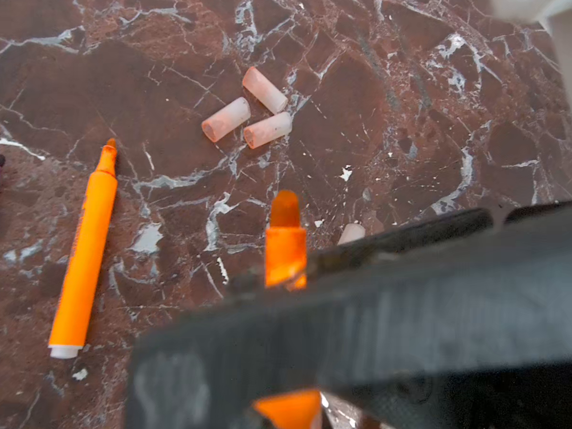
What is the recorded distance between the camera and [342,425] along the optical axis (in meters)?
0.20

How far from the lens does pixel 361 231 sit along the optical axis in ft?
0.77

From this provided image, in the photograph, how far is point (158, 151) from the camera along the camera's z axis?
22.5cm

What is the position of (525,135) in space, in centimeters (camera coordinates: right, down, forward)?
(26.1, -7.8, 35.8)

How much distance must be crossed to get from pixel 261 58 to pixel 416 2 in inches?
8.61

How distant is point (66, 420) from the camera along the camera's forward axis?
0.16 m

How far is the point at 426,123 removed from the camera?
0.32 metres

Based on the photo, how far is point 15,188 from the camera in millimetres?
190

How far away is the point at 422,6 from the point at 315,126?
225mm

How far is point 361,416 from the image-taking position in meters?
0.20

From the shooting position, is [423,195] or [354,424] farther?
[423,195]

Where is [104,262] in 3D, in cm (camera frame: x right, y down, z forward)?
(-10.8, 2.7, 19.0)

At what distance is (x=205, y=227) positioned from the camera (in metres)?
0.22

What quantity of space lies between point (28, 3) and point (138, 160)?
0.13 metres

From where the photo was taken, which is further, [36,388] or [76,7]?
[76,7]

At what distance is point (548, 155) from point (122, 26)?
1.412ft

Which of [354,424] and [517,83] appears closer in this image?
[354,424]

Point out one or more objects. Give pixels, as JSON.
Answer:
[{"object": "orange pen", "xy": [285, 253]}]
